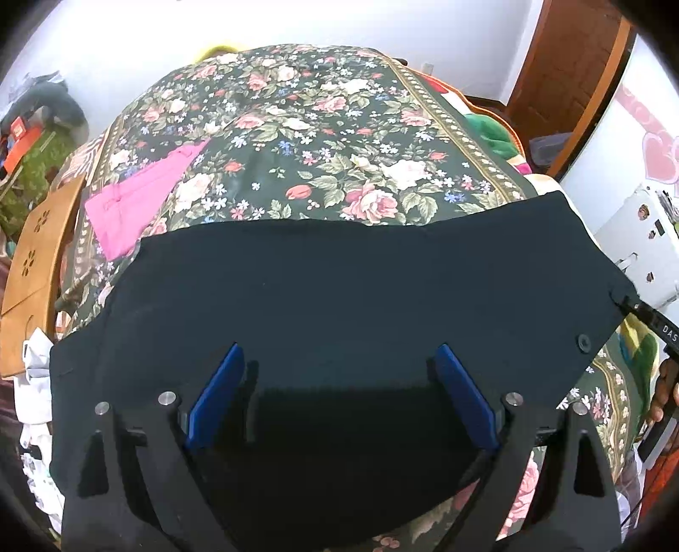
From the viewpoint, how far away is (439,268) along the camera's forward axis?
0.189 meters

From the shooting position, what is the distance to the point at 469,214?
240 mm

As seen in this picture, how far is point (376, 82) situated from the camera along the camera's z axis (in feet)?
1.359

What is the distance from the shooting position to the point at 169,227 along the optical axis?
239mm

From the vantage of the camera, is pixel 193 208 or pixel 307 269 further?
pixel 193 208

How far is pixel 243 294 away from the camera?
0.547ft

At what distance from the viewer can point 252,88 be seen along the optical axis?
0.456m

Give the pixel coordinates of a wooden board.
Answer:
(38, 254)

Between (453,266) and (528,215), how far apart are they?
13.0 cm

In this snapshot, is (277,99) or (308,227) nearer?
(308,227)

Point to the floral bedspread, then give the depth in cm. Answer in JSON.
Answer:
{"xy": [318, 128], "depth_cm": 33.8}

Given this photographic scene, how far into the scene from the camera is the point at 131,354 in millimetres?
136

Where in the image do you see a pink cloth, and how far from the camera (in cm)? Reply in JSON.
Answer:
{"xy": [136, 204], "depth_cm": 31.1}

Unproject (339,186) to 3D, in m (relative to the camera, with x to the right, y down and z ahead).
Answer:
(0.000, -0.099, 0.282)

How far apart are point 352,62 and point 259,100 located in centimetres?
22.2

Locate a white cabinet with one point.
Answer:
[637, 238]

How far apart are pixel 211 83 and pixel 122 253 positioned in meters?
0.448

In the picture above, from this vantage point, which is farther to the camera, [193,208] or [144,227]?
[144,227]

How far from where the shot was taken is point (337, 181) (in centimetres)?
28.5

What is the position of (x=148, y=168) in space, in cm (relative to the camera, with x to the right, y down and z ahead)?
(-35.4, -19.6, 35.7)

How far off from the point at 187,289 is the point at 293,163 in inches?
7.87
